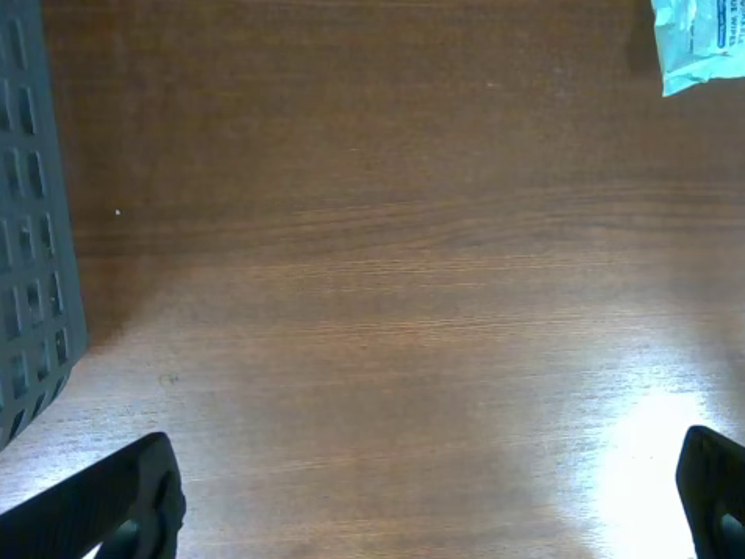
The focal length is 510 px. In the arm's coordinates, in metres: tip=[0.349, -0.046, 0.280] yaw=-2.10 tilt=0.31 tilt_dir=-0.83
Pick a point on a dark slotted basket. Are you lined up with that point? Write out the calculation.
Dark slotted basket: pixel (8, 326)
Spot straight below the gripper: (395, 262)
Error right in the picture ≈ -0.217 m
Error up in the picture ≈ -0.024 m
Picture right, in the arm's axes = (cos(yaw), sin(yaw)) = (cos(-2.10), sin(-2.10)) = (-0.505, -0.863)
Picture up, in the arm's axes = (-sin(yaw), cos(yaw)) = (0.863, -0.505)
Move = error right × picture right + error up × picture up = -0.217 × (-0.505, -0.863) + (-0.024) × (0.863, -0.505) = (0.089, 0.199) m
New position = tip + move = (0.349, -0.046) + (0.089, 0.199) = (0.438, 0.153) m
Length of the move = √(0.089² + 0.199²) = 0.218 m
Lined up (within 0.02 m)? 0.218 ≥ 0.02, so no
